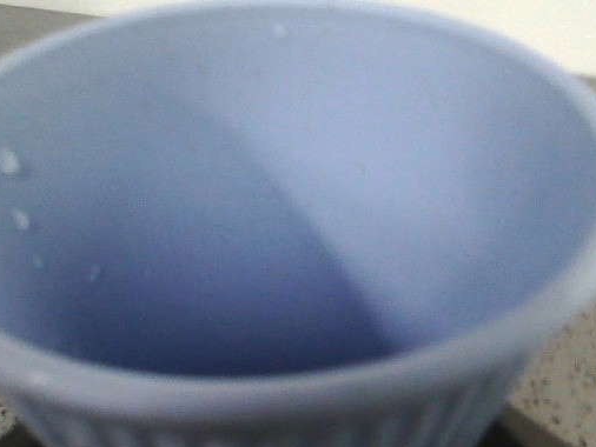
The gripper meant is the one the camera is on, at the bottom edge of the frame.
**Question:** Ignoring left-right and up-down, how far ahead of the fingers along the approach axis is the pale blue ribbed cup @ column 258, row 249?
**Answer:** 1.8 centimeters

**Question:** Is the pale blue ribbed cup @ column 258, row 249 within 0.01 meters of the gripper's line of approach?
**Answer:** no

